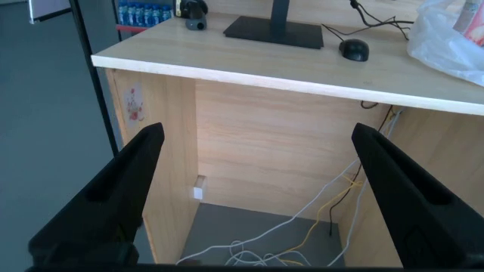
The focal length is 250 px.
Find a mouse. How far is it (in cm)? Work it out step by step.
Pixel: (353, 47)
Opposite edges: (339, 47), (368, 51)
Apparent span = sqrt((368 - 339)**2 + (51 - 47)**2) = 29 px
True span ~ 5.8 cm
Depth = focal length * true span / apparent span = 250 * 5.8 / 29 = 50.0 cm
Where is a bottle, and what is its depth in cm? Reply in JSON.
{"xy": [148, 11], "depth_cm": 125.8}
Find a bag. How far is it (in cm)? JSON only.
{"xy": [439, 46], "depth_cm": 43.3}
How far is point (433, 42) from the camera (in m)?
0.444
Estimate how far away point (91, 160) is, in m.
1.444
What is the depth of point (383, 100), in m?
0.359
